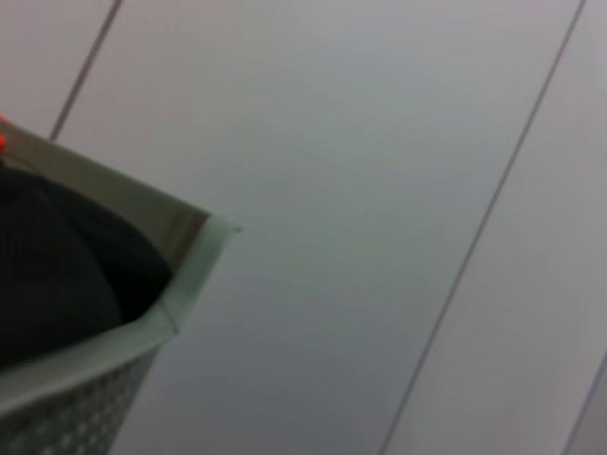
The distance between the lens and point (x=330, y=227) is 47 centimetres.
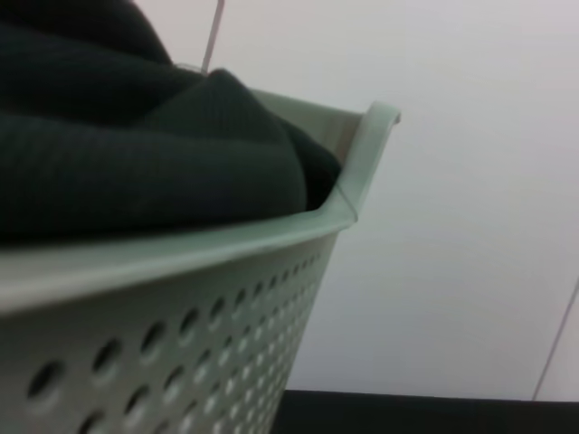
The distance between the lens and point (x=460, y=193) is 44 centimetres.
